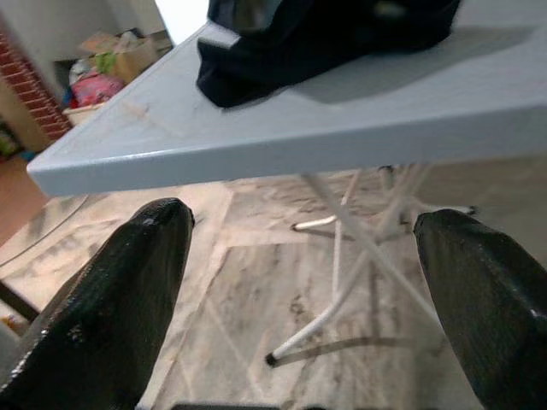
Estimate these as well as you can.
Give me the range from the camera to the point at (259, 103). Roughly 37.4 cm
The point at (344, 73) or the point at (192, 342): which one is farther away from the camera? The point at (192, 342)
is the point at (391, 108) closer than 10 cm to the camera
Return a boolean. False
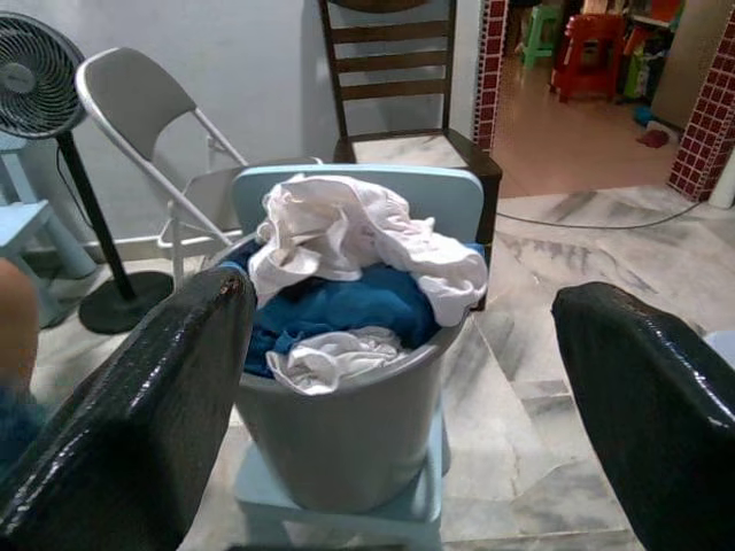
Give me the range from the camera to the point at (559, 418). Roughly 107.1 cm
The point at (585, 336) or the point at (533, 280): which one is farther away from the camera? The point at (533, 280)
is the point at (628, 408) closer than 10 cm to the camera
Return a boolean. True
